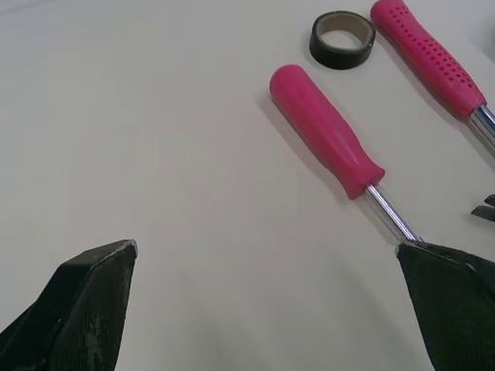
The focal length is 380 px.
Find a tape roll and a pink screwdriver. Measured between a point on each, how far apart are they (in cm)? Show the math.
Tape roll: at (342, 40), depth ≈ 25.4 cm
Pink screwdriver: at (326, 142), depth ≈ 20.0 cm
Gap in the image plane ≈ 8.3 cm
Depth gap = 25.4 - 20.0 = 5.4 cm
Distance = sqrt(gap in the image plane^2 + depth gap^2) = sqrt(8.3^2 + 5.4^2) = 9.9 cm
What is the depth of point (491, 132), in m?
0.21
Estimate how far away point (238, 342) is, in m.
0.17
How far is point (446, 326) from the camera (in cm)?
7.9
